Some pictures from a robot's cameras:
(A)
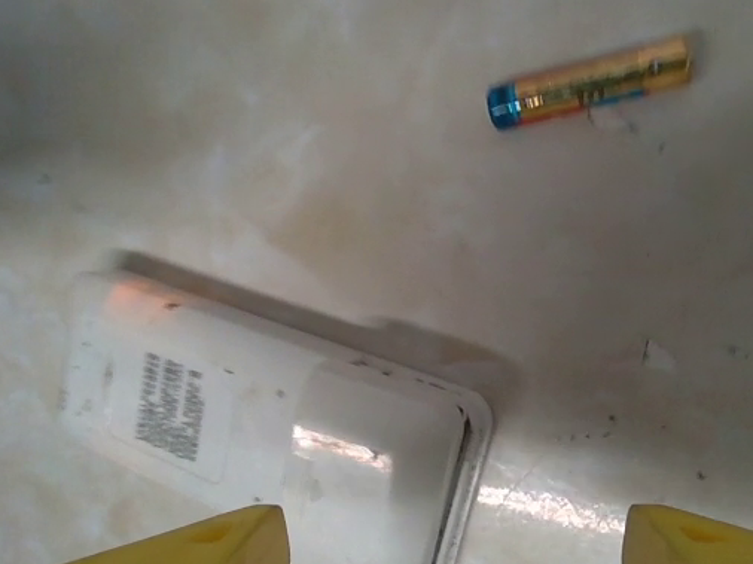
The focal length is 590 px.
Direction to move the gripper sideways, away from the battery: left.
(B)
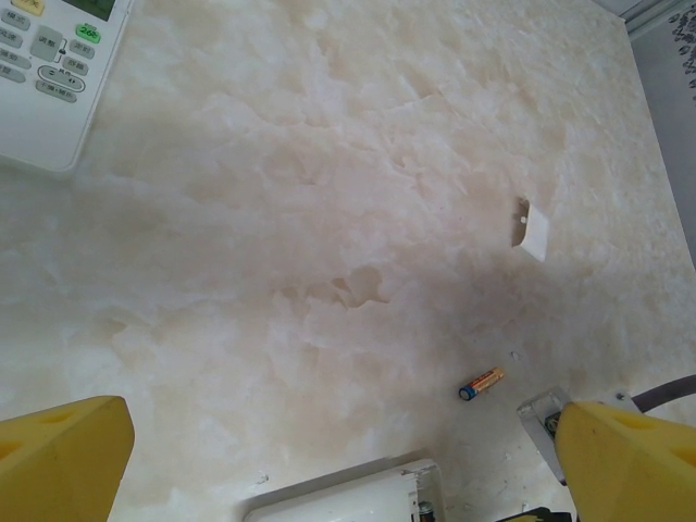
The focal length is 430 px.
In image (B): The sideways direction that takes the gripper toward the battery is right.
